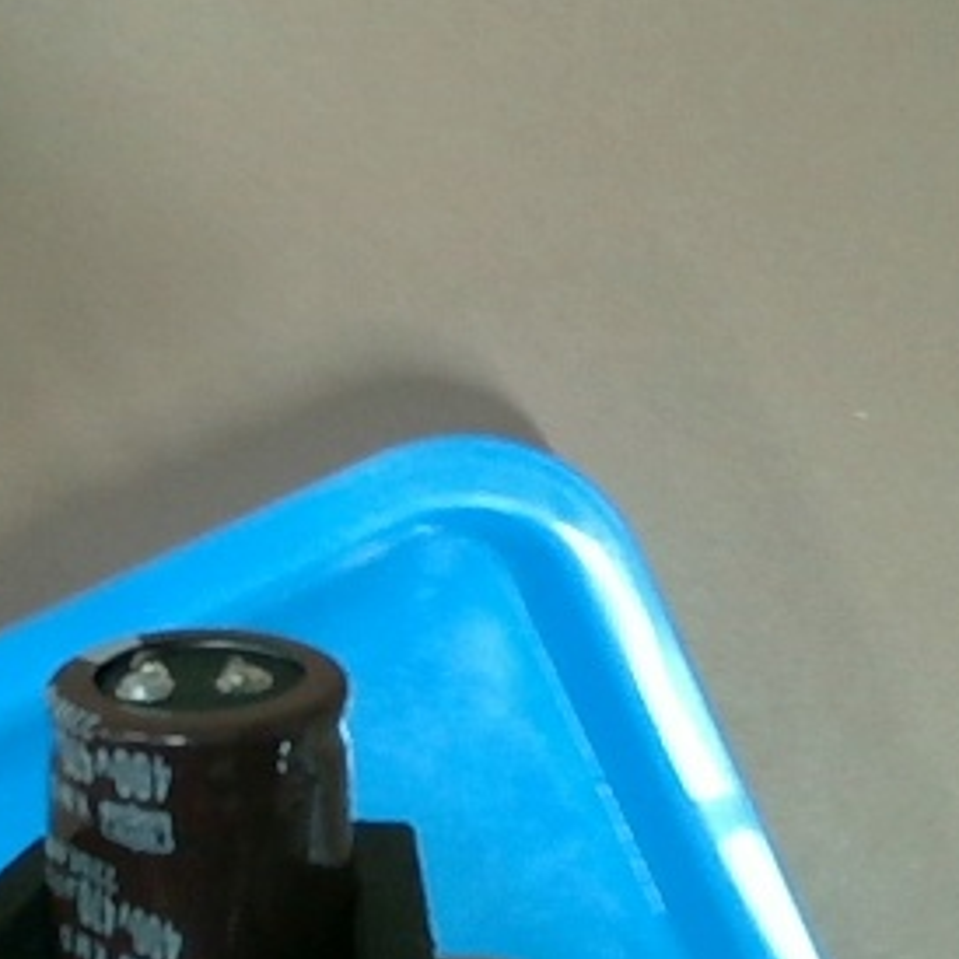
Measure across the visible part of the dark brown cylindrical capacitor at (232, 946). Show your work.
Actual span ≈ 2.8 cm
Endpoints: (62, 949), (349, 944)
Span in the image = √((349 − 62)² + (949 − 944)²) = 287 px
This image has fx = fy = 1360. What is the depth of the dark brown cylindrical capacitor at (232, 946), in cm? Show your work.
Distance from the camera = focal length × actual span ÷ span in the image = 1360 × 2.8 ÷ 287 = 13.3 cm
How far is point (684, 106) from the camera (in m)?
0.277
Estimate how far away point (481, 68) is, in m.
0.275
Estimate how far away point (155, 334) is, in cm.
28.2
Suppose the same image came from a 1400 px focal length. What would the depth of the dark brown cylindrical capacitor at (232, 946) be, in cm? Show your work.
Distance from the camera = focal length × actual span ÷ span in the image = 1400 × 2.8 ÷ 287 = 13.7 cm
